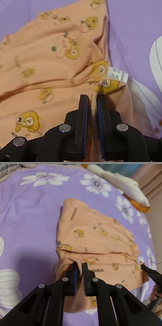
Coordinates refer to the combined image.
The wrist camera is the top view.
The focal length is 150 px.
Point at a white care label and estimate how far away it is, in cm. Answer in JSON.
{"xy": [118, 74], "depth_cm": 14.5}
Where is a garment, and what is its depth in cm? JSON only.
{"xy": [44, 58], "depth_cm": 21.1}
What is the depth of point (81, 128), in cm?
7.8
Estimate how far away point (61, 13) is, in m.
0.259
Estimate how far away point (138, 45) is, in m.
0.174
